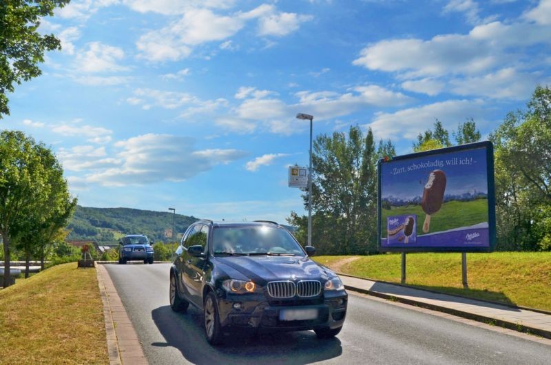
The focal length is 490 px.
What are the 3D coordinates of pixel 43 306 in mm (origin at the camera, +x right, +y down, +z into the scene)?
(-4475, 2401, 9531)

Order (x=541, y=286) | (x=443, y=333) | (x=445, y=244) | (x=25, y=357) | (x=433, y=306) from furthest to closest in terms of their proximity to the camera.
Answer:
(x=445, y=244), (x=541, y=286), (x=433, y=306), (x=443, y=333), (x=25, y=357)

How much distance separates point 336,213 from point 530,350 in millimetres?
51447

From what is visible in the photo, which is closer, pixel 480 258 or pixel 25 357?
pixel 25 357

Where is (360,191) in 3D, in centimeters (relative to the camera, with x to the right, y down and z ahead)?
(981, 99, 5694)

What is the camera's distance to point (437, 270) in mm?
16984

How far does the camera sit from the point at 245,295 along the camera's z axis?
629 cm

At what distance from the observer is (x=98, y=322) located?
7812 mm

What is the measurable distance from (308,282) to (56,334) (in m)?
3.62

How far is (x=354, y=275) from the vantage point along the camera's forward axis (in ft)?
58.2

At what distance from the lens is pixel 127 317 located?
28.3 ft

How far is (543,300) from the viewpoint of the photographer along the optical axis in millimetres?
10977

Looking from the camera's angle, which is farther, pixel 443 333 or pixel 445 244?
pixel 445 244

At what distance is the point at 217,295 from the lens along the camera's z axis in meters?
6.58

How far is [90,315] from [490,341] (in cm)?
644

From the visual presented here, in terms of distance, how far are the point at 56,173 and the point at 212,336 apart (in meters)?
39.8

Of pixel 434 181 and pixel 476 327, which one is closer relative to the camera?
pixel 476 327

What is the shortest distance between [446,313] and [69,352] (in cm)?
724

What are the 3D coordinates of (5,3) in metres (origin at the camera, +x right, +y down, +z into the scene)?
(-7.25, -4.81, 13.27)

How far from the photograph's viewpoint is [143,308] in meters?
10.1

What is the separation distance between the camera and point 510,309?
10.1 meters

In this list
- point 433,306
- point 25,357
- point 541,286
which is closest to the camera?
point 25,357

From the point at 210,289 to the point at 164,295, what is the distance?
593 cm
